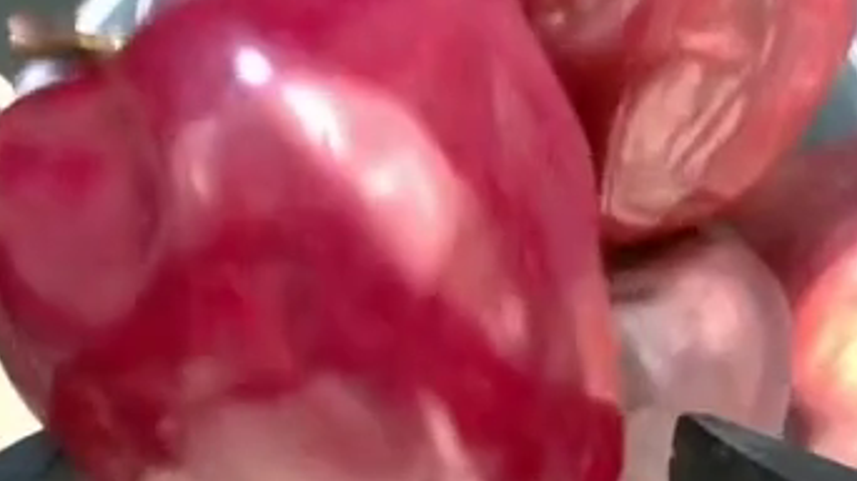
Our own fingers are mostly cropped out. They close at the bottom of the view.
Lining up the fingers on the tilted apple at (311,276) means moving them 1.2 cm left and 3.3 cm up.
